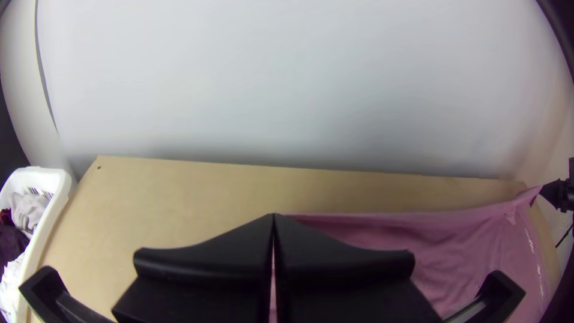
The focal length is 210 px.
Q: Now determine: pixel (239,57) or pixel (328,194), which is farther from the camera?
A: Pixel (239,57).
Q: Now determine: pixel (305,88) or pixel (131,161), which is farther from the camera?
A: Pixel (305,88).
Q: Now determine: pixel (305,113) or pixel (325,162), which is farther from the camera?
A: Pixel (325,162).
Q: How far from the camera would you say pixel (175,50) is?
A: 25.2 cm.
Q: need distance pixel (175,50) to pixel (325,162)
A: 32.7 cm.
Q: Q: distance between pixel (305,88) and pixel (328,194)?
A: 16.6 cm.
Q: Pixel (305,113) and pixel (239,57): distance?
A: 13.5 cm.
